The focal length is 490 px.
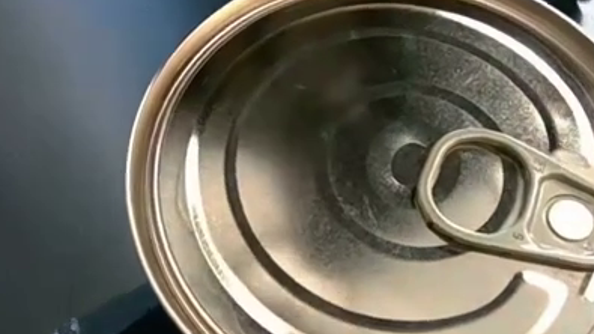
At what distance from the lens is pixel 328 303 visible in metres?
0.074

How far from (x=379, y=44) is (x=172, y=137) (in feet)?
0.130

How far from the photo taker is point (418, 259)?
0.249 feet

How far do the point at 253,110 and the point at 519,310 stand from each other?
5.5 cm

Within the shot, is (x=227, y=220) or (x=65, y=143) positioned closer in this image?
(x=227, y=220)

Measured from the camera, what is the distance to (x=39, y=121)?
0.436ft

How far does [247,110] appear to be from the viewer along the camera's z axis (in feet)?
0.288

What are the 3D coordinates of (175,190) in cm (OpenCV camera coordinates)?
(-1.9, 0.4, 8.1)

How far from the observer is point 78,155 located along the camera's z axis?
127 millimetres

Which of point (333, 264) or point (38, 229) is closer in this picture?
point (333, 264)

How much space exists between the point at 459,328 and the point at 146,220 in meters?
0.050

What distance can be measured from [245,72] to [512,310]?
0.193 feet

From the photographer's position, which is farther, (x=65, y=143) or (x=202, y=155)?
(x=65, y=143)

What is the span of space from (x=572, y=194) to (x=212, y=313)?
0.192ft

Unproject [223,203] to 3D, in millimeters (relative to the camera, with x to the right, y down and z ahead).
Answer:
(-12, 6, 82)

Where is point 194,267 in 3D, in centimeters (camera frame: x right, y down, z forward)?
(-1.5, 1.5, 7.6)

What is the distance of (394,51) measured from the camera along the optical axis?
89mm

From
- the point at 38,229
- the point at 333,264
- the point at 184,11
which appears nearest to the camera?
the point at 333,264

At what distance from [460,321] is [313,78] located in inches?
1.89

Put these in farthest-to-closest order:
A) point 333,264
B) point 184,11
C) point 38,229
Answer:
point 184,11 → point 38,229 → point 333,264

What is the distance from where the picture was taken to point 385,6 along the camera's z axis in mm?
89

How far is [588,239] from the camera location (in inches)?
2.81

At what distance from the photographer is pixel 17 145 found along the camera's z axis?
0.424 ft
